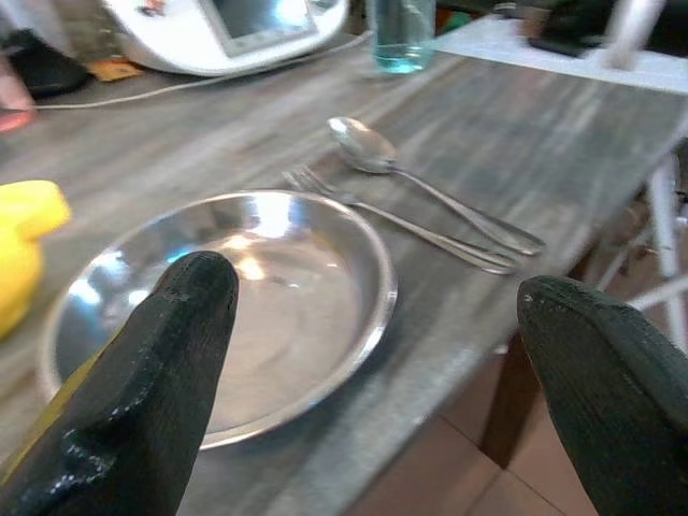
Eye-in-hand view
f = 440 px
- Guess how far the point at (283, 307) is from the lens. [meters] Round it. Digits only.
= 0.23
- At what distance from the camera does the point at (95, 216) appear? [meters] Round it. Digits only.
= 0.32
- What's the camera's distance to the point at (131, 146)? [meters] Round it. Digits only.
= 0.41
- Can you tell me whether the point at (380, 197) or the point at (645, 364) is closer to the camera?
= point at (645, 364)
